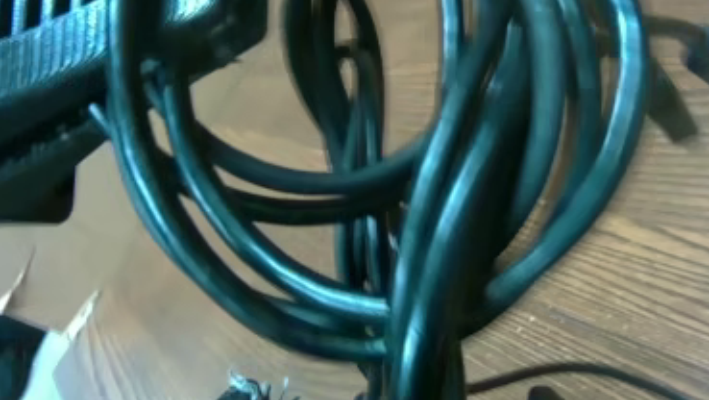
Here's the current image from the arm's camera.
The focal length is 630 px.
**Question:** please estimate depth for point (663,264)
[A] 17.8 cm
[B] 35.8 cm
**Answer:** [B]

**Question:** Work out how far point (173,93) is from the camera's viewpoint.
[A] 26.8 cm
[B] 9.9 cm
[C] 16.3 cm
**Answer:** [B]

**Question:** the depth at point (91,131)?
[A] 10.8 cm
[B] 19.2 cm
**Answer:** [A]

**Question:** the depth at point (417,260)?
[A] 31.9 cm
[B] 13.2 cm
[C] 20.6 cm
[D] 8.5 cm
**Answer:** [D]

